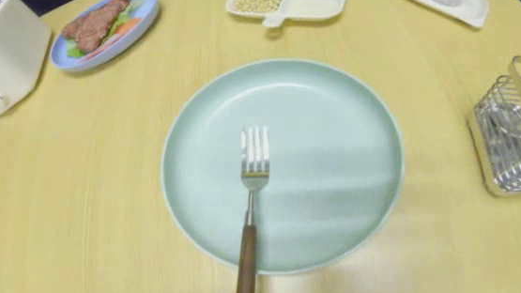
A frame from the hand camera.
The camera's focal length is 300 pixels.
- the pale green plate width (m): 0.199
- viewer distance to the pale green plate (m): 0.238
